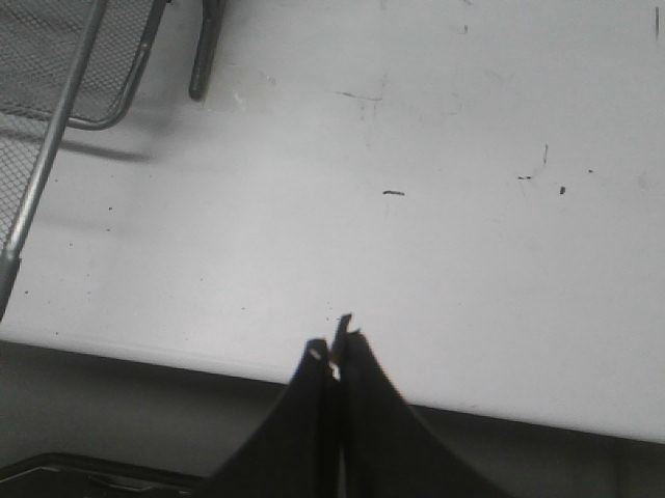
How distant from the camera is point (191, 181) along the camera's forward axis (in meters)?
0.352

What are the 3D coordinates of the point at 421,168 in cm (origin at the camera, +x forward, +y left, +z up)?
(36.9, -6.6, 4.9)

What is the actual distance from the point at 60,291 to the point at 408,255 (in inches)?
8.92

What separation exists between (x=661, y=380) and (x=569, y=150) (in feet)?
0.556

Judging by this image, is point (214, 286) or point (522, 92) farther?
point (522, 92)

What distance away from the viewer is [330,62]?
0.385 metres

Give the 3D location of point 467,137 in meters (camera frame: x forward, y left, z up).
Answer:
(0.378, -0.101, 0.073)

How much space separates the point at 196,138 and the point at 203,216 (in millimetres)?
57

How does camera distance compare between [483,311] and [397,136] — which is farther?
[397,136]

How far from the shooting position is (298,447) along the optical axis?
7.2 centimetres

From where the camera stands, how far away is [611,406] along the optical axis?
13.22 inches

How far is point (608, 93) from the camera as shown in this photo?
39.7cm

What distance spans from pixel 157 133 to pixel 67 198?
7.3cm

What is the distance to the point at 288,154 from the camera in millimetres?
364

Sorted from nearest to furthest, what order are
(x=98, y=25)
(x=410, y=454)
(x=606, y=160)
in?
(x=410, y=454) → (x=98, y=25) → (x=606, y=160)

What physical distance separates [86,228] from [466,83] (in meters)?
0.289

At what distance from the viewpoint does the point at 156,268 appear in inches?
13.16

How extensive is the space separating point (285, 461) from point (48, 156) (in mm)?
200

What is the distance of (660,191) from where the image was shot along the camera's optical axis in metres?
0.380

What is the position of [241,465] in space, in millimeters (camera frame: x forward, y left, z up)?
(68, 12, -30)

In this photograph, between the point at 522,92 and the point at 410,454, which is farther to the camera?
the point at 522,92

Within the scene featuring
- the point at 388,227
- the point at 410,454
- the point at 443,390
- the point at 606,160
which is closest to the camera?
the point at 410,454

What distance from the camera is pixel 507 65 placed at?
396 mm
